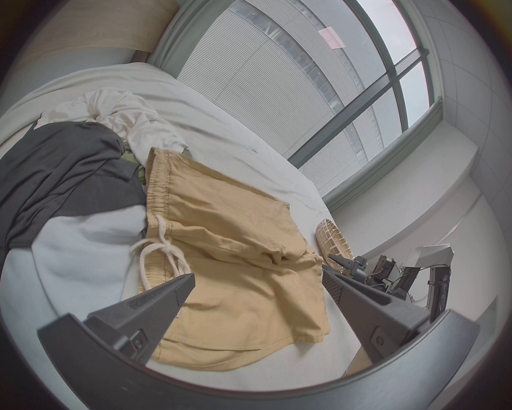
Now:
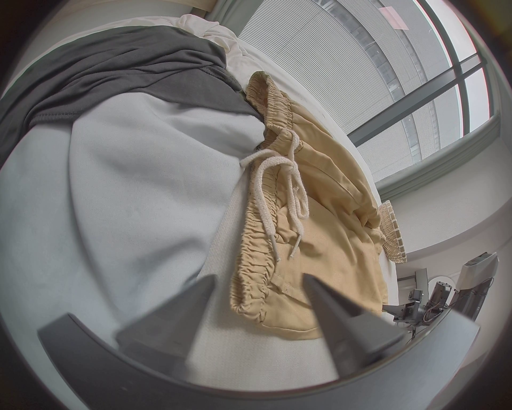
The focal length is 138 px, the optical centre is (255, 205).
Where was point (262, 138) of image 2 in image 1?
[144, 226]
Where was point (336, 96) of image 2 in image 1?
[272, 125]
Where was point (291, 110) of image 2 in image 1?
[169, 191]
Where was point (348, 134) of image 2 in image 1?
[290, 156]
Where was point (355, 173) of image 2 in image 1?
[238, 230]
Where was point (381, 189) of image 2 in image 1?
[329, 201]
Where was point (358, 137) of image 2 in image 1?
[298, 158]
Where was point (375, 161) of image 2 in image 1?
[318, 176]
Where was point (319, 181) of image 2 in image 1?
[201, 247]
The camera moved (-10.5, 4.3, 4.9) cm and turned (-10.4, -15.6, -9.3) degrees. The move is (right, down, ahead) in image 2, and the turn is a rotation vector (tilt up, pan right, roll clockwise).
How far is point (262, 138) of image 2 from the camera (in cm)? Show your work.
Match in image 1: (144, 226)
Lens distortion: too large to triangulate
Depth ≈ 12.7 cm
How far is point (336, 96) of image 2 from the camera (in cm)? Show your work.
Match in image 1: (272, 125)
Lens distortion: too large to triangulate
Depth ≈ 85.9 cm
